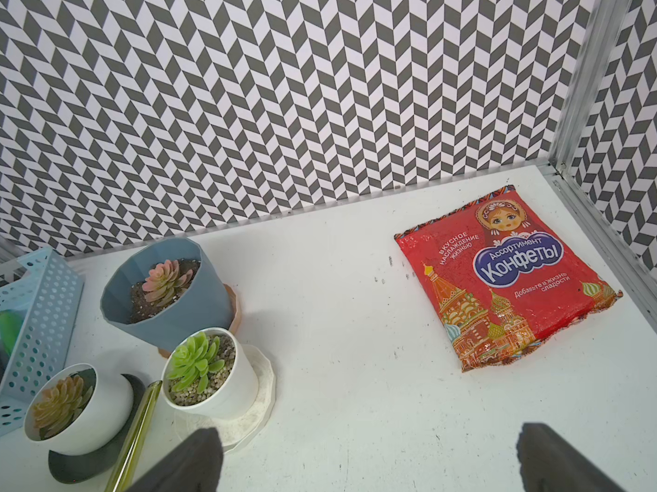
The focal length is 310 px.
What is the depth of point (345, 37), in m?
0.458
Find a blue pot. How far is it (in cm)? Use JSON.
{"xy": [202, 308], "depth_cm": 42.9}
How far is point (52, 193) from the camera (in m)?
0.601
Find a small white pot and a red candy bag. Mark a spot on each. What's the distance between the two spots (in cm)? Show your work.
Small white pot: pixel (103, 416), depth ≈ 40.4 cm
Red candy bag: pixel (508, 285), depth ≈ 40.9 cm
Offset in the image plane ≈ 55.3 cm
Depth offset = 40.9 - 40.4 = 0.5 cm
Total distance = √(offset in the image plane² + depth offset²) = √(55.3² + 0.5²) = 55.3 cm
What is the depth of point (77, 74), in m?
0.465
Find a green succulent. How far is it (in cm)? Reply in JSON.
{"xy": [193, 360], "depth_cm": 35.3}
